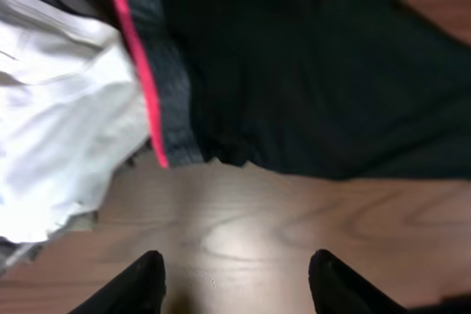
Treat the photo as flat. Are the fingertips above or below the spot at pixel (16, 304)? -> above
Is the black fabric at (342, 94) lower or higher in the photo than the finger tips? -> higher
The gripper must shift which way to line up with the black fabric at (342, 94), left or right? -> right
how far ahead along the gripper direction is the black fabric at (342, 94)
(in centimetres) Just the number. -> 28.8
